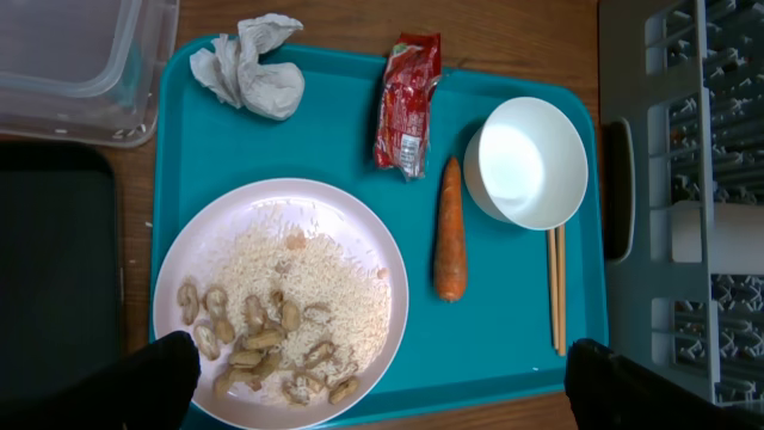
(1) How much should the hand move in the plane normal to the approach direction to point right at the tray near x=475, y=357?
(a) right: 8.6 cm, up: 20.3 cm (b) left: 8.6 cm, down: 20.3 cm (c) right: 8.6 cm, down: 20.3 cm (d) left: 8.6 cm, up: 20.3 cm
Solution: c
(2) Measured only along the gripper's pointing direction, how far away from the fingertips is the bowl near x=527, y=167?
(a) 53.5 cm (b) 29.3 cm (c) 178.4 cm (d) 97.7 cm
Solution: b
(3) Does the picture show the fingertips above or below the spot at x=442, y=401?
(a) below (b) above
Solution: b
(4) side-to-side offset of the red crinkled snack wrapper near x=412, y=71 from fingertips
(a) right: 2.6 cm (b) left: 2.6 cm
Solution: a
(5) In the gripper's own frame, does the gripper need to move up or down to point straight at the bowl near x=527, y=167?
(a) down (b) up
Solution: a
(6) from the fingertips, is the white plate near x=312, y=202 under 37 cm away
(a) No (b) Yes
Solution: b
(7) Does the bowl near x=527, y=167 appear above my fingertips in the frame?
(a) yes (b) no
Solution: a
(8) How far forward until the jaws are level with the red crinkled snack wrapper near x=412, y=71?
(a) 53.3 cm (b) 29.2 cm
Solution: b
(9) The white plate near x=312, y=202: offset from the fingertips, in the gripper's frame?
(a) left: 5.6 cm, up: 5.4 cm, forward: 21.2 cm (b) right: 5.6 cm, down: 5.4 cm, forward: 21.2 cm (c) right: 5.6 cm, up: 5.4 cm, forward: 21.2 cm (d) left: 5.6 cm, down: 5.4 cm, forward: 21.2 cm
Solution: d
